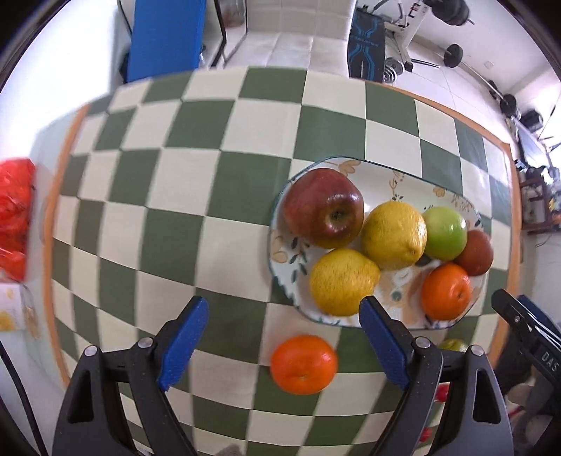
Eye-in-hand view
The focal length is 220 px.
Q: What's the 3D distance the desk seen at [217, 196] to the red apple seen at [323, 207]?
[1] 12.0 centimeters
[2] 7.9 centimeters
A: [1] 12.0 centimeters
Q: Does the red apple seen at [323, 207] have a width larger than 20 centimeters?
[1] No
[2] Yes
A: [1] No
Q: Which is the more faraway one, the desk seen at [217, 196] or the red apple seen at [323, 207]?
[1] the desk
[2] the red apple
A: [1] the desk
